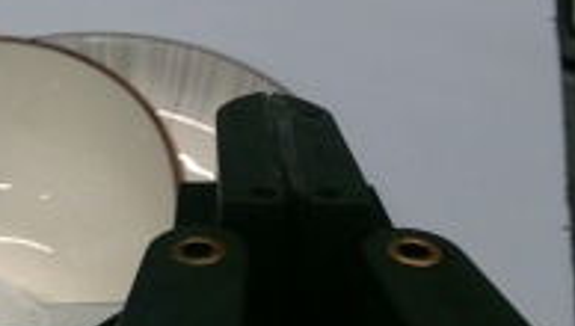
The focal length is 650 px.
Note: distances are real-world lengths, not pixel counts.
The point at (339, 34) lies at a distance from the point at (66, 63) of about 6.5 inches.
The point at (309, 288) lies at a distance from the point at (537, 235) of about 7.0 inches.
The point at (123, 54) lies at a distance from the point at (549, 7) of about 8.4 inches.
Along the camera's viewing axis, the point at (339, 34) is 11.7 inches out.
